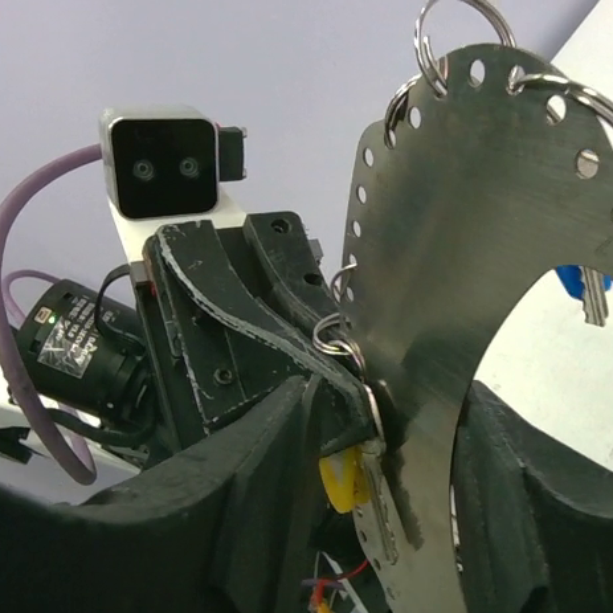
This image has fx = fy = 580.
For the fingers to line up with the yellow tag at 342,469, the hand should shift 1.3 cm left.
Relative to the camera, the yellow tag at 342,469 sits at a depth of 17.6 cm.
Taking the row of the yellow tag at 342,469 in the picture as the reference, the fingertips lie above it.
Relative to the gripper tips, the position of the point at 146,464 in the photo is lower.
